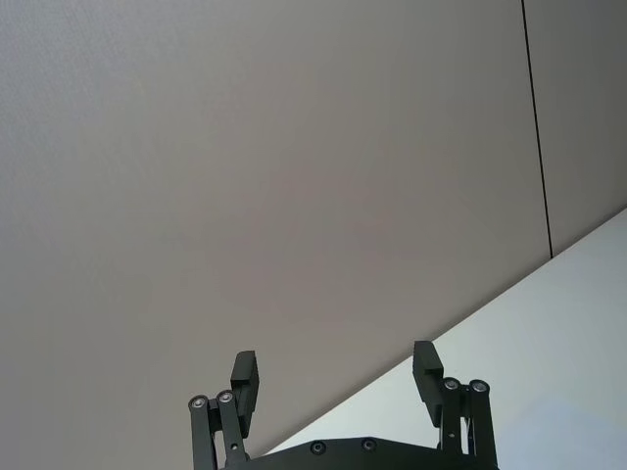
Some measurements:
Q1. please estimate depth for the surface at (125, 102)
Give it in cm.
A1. Roughly 26.5 cm from the viewpoint.

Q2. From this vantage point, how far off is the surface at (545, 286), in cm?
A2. About 45.1 cm.

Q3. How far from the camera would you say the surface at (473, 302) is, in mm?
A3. Depth: 512 mm.

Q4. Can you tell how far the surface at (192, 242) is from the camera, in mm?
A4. Roughly 305 mm from the viewpoint.

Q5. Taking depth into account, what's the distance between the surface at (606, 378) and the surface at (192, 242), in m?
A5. About 0.368 m, straight-line.

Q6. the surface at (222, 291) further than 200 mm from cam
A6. Yes

